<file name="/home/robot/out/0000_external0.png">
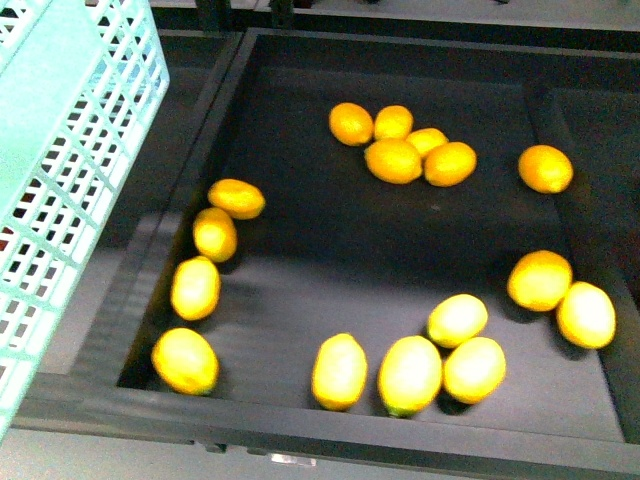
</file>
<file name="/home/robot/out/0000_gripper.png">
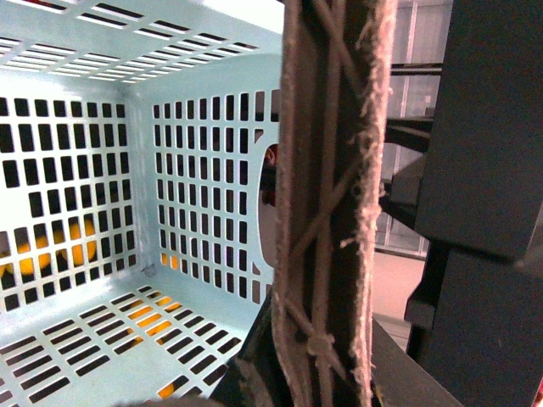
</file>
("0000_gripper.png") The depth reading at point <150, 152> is fourteen inches.
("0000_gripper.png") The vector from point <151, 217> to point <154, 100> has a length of five inches.
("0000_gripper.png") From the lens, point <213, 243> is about thirteen inches away.
